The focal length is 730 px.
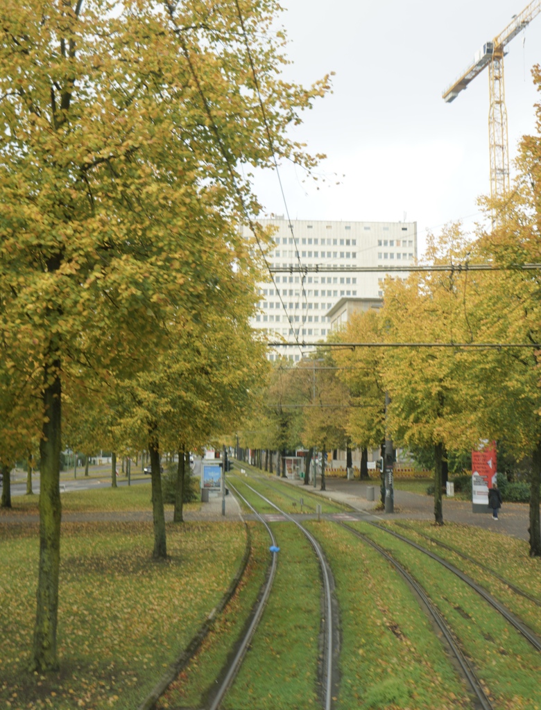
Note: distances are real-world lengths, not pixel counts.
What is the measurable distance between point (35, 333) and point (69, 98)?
3984 millimetres

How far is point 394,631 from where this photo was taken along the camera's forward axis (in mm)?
12406

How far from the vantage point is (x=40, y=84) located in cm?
951

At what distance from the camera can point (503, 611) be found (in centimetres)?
1431

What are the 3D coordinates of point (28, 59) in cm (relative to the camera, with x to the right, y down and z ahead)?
(-306, -373, 923)

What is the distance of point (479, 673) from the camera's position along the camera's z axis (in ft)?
34.4

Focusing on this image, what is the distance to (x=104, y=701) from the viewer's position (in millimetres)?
8586

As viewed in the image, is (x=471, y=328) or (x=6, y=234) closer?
(x=6, y=234)

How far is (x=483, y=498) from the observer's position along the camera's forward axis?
3547 centimetres

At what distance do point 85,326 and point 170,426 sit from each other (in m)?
10.2

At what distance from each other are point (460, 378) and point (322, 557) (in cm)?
725

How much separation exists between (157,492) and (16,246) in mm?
13014

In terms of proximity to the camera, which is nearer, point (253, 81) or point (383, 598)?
point (253, 81)

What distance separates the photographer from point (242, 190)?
35.4 ft

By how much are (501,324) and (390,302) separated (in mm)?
17101

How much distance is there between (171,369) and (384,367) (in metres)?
19.5

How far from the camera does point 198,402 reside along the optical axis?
18.1 m

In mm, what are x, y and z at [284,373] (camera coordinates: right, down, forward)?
(1326, 1714, 68188)

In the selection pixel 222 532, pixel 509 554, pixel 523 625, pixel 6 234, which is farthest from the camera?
pixel 222 532

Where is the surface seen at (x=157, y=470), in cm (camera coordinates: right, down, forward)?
(-310, 318, 2011)

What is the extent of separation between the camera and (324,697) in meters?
9.21

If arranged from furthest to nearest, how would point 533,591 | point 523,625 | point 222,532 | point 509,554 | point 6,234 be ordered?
point 222,532
point 509,554
point 533,591
point 523,625
point 6,234
